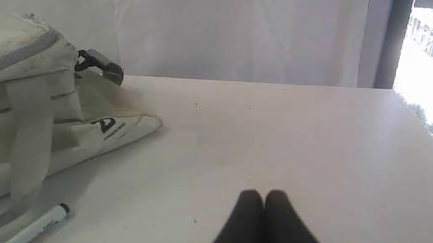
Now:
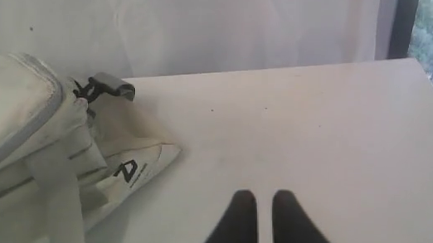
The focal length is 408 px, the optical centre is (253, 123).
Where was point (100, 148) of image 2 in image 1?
[80, 107]
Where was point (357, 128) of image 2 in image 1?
[335, 129]
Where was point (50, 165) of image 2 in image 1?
[28, 95]
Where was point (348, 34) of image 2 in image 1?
[333, 63]
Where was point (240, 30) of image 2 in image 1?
[233, 44]
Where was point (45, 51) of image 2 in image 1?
hidden
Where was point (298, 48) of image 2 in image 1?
[285, 70]
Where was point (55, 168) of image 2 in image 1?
[34, 100]
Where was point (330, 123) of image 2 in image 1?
[310, 124]
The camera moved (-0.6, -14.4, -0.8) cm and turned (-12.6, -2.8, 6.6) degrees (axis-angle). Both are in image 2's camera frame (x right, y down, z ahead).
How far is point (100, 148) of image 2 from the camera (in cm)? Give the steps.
Match in image 1: (80, 107)
Lens distortion: small
Without the rotation = (80, 107) rotated by (12.6, 2.8, -6.6) degrees = (93, 36)
Parallax in y = 36 - 148 = -112 px
Pixels from centre = 36 - 123 = -87 px
Depth = (focal length · move down - pixels from centre · move ahead) / parallax = (408 · (-14.4) - (-87) · (-0.8)) / (-112) = (-5875.2 - 69.6) / (-112) = -5944.8 / (-112) = 53.1 cm
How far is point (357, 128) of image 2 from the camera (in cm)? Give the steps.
Match in image 1: (335, 129)
Lens distortion: small
Without the rotation = (335, 129) rotated by (12.6, 2.8, -6.6) degrees = (353, 27)
Parallax in y = 27 - 128 = -101 px
Pixels from centre = 27 - 123 = -96 px
Depth = (focal length · move down - pixels from centre · move ahead) / parallax = (408 · (-14.4) - (-96) · (-0.8)) / (-101) = (-5875.2 - 76.8) / (-101) = -5952 / (-101) = 58.9 cm
